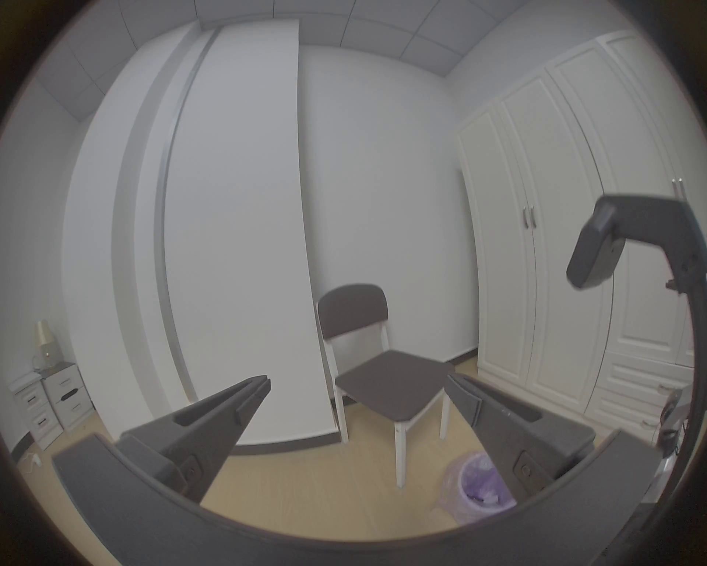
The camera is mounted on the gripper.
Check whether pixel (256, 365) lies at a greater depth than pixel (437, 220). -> no
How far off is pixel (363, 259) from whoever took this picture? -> 110.4 cm
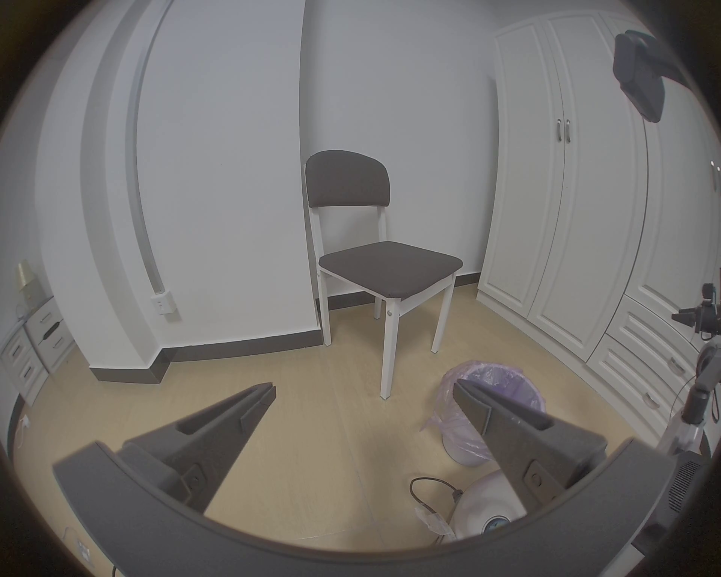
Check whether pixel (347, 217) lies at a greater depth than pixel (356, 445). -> yes
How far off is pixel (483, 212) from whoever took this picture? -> 118.3 cm
